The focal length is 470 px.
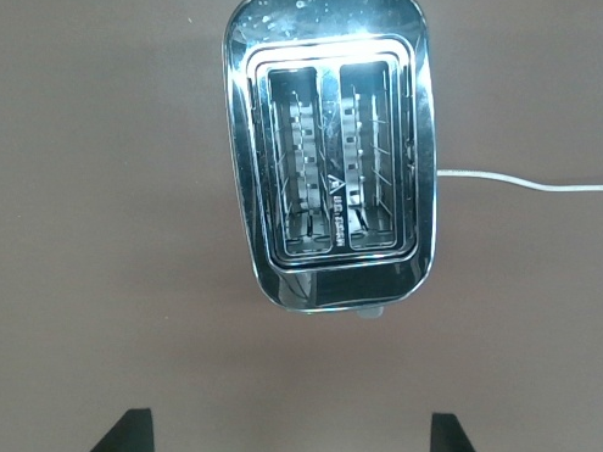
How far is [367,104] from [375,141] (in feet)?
0.103

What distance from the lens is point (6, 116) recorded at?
20.96 inches

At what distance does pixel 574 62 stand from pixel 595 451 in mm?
527

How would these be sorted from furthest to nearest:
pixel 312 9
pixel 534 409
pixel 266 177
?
pixel 534 409
pixel 266 177
pixel 312 9

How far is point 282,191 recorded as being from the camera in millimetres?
391

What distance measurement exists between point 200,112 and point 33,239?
248 mm

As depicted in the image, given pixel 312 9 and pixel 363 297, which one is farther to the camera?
pixel 363 297

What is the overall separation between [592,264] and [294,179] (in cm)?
38.7

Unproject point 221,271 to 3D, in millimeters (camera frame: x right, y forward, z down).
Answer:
(-96, 570, 54)

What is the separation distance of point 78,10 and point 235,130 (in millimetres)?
280

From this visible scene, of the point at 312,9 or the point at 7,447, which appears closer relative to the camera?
the point at 312,9

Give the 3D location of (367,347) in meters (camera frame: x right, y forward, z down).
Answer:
(0.084, 0.591, 0.156)

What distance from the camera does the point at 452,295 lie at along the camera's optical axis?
1.880 feet

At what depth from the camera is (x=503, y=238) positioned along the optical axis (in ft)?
1.822

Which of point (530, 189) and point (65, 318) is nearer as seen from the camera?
point (530, 189)

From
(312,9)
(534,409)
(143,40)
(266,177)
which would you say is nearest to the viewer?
(312,9)

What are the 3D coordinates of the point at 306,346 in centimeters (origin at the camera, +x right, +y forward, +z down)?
(0.6, 59.2, 15.3)

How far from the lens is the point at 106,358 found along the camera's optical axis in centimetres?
59.9

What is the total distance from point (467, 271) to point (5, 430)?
63.4 centimetres

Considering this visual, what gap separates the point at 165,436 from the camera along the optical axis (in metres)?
0.624

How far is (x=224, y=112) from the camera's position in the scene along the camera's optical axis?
527 millimetres

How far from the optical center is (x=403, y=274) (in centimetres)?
37.9

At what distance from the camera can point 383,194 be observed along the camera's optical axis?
42.2 centimetres
